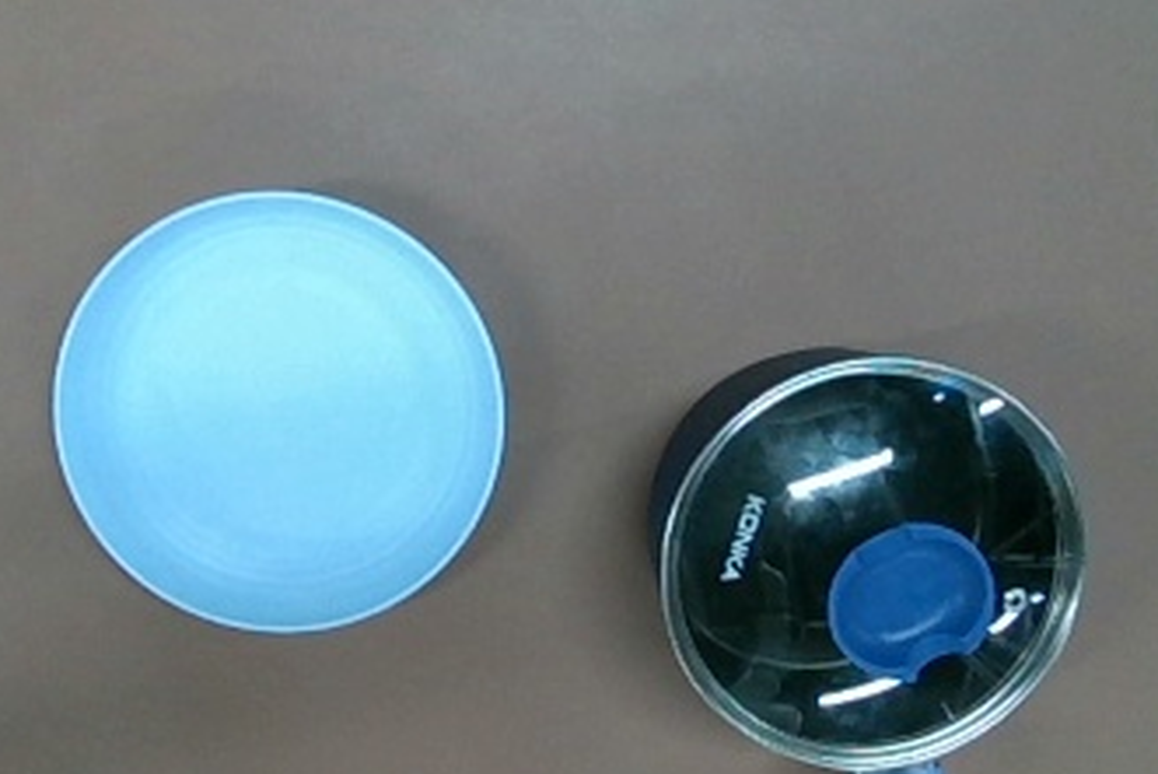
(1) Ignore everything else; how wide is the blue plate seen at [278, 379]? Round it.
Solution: roughly 20 cm
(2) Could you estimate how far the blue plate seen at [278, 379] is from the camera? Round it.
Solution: roughly 61 cm
